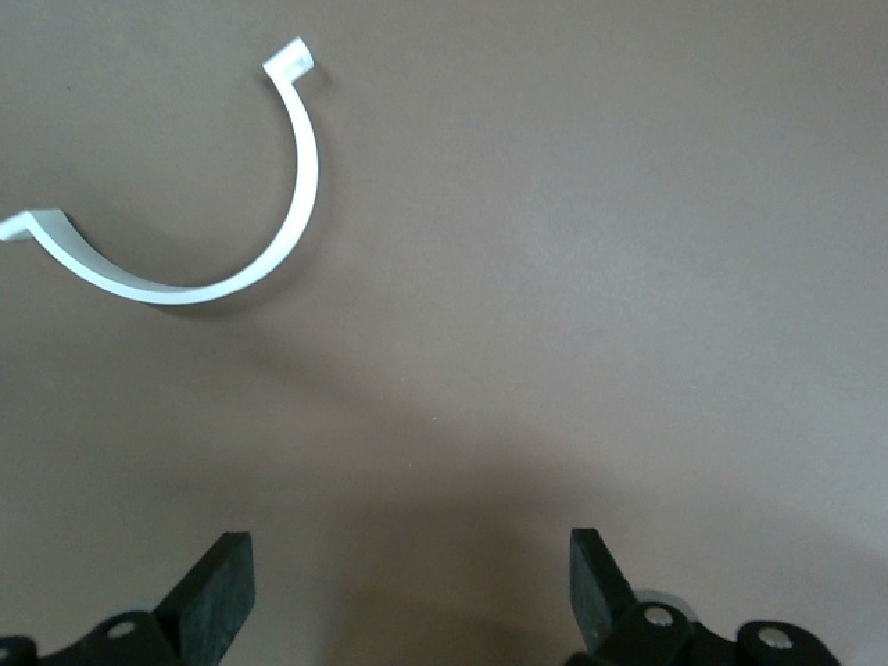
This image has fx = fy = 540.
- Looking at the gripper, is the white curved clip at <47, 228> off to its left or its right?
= left
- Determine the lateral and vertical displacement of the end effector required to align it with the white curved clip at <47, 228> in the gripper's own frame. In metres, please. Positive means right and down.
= [-0.208, -0.111]
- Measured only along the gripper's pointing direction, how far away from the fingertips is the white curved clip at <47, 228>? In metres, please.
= 0.136
